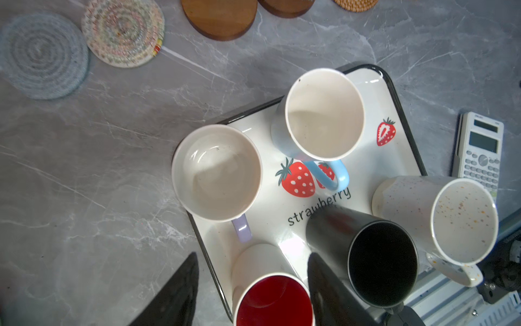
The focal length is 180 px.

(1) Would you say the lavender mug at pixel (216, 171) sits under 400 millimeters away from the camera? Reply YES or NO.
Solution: YES
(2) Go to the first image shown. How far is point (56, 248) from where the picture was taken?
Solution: 232 millimeters
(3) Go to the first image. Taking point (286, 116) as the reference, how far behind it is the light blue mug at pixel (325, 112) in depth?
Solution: 63 millimeters
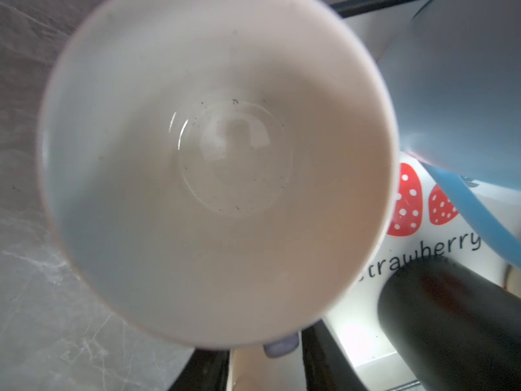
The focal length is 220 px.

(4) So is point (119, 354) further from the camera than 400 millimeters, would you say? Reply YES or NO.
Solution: NO
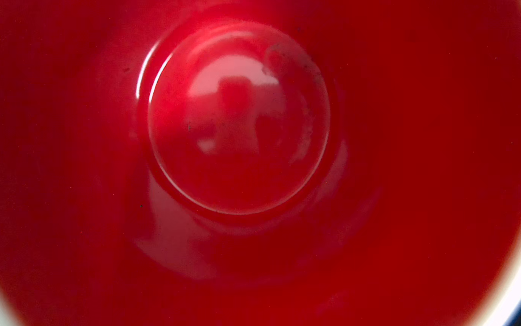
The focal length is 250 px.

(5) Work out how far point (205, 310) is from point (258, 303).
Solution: 16 millimeters
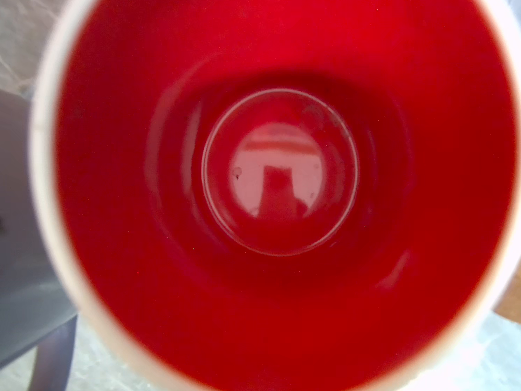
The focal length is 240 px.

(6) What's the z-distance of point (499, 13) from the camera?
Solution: 34 millimeters
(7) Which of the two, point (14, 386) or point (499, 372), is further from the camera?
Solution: point (14, 386)
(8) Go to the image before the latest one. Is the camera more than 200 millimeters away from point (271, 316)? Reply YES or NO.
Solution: NO
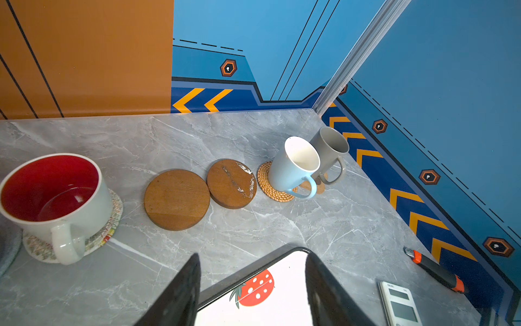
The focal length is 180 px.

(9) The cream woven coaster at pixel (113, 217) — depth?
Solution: 279 millimeters
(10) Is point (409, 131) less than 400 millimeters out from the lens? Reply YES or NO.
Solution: NO
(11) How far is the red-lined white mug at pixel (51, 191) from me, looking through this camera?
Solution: 249 millimeters
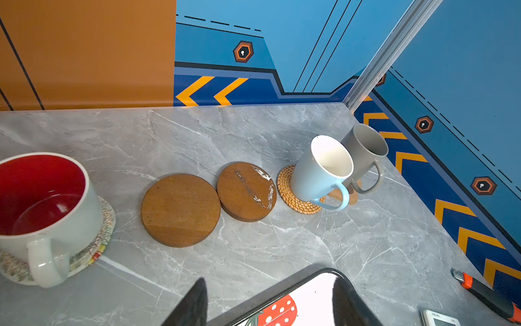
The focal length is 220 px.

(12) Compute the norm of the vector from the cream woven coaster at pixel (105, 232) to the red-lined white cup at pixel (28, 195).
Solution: 85 millimeters
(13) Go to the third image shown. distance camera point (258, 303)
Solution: 80 millimeters
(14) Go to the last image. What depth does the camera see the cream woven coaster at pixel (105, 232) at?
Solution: 281 millimeters
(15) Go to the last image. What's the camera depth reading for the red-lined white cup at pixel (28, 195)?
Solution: 255 millimeters
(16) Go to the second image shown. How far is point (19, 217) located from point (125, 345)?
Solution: 108 millimeters
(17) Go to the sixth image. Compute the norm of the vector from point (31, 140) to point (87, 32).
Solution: 164 millimeters
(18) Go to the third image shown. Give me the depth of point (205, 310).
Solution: 75 millimeters
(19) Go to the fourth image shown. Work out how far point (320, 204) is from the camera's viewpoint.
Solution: 113 millimeters
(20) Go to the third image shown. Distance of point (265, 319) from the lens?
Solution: 75 millimeters
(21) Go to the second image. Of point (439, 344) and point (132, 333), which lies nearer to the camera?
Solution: point (439, 344)
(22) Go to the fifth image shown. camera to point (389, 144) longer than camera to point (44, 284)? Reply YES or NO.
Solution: YES
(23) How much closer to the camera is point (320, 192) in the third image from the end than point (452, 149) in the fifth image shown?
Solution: 381 millimeters
